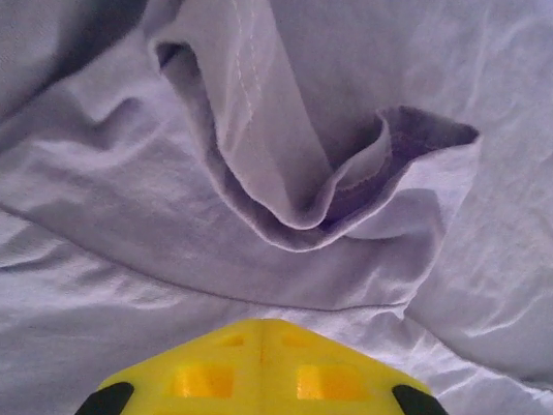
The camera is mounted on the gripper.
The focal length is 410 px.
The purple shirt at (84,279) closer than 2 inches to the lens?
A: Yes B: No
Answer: B: No
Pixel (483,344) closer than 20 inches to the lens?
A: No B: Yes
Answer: B: Yes
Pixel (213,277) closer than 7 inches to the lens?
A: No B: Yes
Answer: B: Yes
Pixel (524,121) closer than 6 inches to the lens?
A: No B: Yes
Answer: A: No
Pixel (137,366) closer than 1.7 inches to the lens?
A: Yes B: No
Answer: B: No
